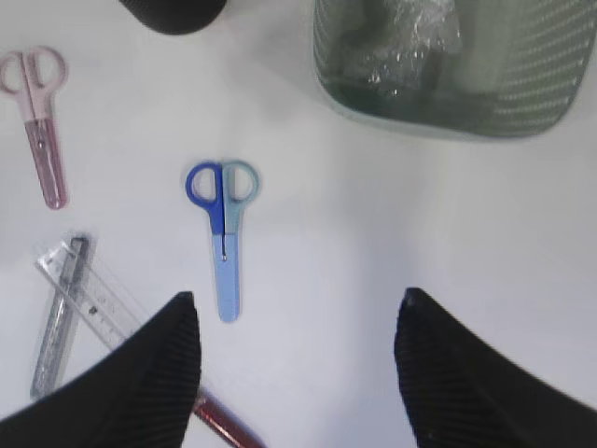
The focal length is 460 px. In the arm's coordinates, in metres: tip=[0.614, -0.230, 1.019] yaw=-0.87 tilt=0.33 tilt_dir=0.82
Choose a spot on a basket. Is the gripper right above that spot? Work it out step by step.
Basket: pixel (373, 102)
Spot straight below the gripper: (302, 210)
Error right in the image ≈ 0.052 m
Error up in the image ≈ 0.080 m
Image right, in the arm's axes = (cos(yaw), sin(yaw)) = (cos(-0.87), sin(-0.87)) = (0.645, -0.764)
Image up, in the arm's axes = (-sin(yaw), cos(yaw)) = (0.764, 0.645)
Move = error right * image right + error up * image up = 0.052 * (0.645, -0.764) + 0.080 * (0.764, 0.645) = (0.095, 0.012) m
New position = tip + move = (0.614, -0.230) + (0.095, 0.012) = (0.709, -0.218) m
Length of the move = sqrt(0.095^2 + 0.012^2) = 0.096 m
Lined up (within 0.02 m)? 0.096 >= 0.02, so no
